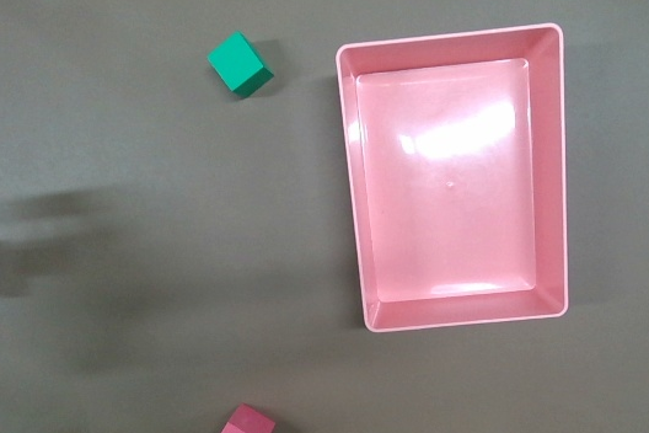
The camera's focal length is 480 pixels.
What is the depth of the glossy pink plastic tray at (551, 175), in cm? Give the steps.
Physical size: about 32.5 cm
Edge pixels: (447, 35), (475, 323)
Apparent size = sqrt((475 - 447)^2 + (323 - 35)^2) = 289 px
Depth = focal length * physical size / apparent size = 480 * 32.5 / 289 = 54.0 cm
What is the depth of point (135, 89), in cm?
60.7
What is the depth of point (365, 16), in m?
0.584
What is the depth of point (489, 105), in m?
0.603
